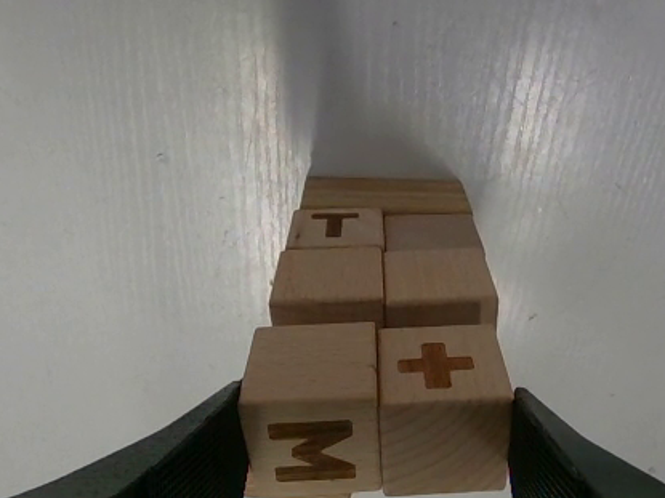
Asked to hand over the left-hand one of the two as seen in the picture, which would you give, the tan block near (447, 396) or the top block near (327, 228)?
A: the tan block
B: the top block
B: the top block
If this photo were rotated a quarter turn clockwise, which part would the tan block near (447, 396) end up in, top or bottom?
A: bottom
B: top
A: bottom
